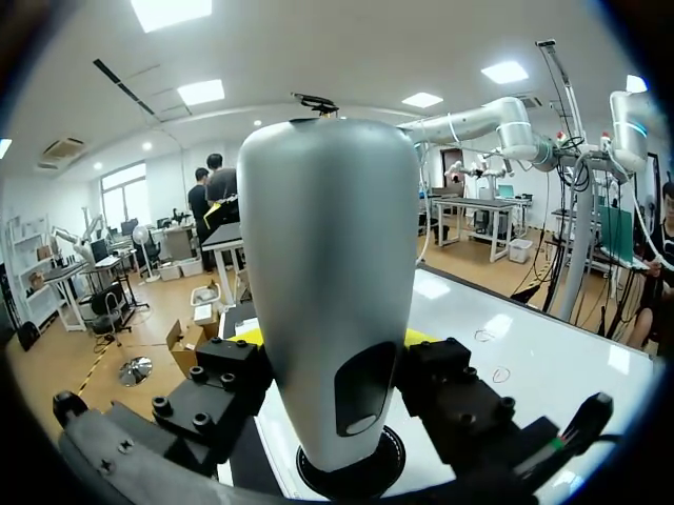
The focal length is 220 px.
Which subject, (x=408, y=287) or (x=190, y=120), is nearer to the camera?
(x=408, y=287)

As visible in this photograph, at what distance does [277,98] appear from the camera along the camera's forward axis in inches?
115.36

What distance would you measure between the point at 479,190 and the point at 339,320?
598.3cm

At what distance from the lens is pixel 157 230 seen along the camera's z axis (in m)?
3.361

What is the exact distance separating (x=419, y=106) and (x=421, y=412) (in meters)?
4.995

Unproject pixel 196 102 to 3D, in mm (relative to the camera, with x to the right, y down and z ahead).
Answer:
(-1985, -2034, 2199)

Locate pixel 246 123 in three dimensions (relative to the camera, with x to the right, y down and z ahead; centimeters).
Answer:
(-171.9, -235.2, 357.3)

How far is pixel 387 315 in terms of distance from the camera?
69 mm

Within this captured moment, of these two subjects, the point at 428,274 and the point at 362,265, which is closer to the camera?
the point at 362,265

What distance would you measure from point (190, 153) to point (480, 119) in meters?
5.321

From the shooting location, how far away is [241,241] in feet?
4.717

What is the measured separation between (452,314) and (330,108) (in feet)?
4.737

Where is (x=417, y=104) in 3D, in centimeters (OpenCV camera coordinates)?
(159.2, -277.1, 352.1)

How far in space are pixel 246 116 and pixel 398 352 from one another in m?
4.246

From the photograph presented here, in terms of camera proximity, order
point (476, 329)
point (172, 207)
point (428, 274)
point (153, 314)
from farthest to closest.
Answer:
point (172, 207), point (153, 314), point (428, 274), point (476, 329)

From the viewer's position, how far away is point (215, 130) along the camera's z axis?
347.5 centimetres

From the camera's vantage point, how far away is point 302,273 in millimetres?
60

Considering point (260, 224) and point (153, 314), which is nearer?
point (260, 224)

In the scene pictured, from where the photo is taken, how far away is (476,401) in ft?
0.152

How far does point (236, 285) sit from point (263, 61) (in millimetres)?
2552

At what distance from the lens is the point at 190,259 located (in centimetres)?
312.0

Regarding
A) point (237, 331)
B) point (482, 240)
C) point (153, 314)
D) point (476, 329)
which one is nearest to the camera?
point (476, 329)

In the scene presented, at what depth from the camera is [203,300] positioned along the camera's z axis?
175.6cm
